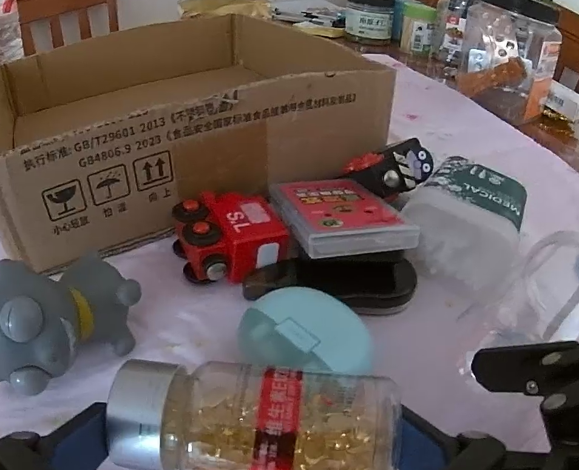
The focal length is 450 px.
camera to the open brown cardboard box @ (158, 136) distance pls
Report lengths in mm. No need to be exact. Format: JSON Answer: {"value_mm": 213}
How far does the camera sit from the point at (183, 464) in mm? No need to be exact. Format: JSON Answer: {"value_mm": 123}
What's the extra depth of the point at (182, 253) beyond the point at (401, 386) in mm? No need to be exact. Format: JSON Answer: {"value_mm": 53}
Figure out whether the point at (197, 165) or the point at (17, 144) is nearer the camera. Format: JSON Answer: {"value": "point at (197, 165)"}
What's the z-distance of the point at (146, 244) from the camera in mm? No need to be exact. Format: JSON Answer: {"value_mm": 243}
